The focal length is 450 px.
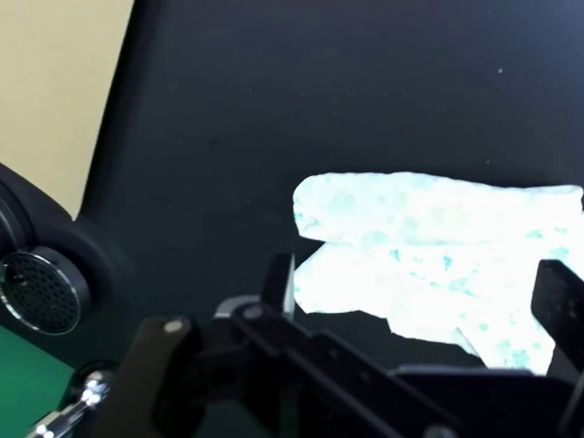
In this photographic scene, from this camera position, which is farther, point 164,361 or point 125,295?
point 125,295

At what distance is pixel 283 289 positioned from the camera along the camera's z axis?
0.130 meters

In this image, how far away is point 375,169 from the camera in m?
0.330

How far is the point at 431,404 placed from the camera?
7.4cm

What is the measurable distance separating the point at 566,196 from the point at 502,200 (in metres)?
0.042

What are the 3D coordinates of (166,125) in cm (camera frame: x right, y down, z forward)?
(-9.9, -7.5, 36.7)

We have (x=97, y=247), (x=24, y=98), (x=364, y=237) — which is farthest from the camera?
(x=97, y=247)

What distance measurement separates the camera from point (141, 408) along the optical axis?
84 millimetres

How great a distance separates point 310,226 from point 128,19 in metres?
0.202

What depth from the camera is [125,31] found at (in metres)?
0.342

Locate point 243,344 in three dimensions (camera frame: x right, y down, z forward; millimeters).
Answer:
(-11, 30, 109)

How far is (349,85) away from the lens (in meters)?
0.311

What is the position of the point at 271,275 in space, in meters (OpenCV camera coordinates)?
(-0.006, 0.018, 0.139)

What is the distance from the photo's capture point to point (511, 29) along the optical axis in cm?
26.7

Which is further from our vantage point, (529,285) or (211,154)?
(211,154)

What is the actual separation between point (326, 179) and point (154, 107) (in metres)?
0.148

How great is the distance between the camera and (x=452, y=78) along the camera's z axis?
0.948 feet

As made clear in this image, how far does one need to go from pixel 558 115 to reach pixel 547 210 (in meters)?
0.064

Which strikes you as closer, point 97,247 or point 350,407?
point 350,407

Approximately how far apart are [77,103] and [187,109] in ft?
0.316

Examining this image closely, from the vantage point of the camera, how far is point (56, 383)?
1.868 ft

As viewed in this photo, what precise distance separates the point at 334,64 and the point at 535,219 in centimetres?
17.5

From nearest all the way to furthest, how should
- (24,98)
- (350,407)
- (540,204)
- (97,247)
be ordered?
(350,407) → (540,204) → (24,98) → (97,247)
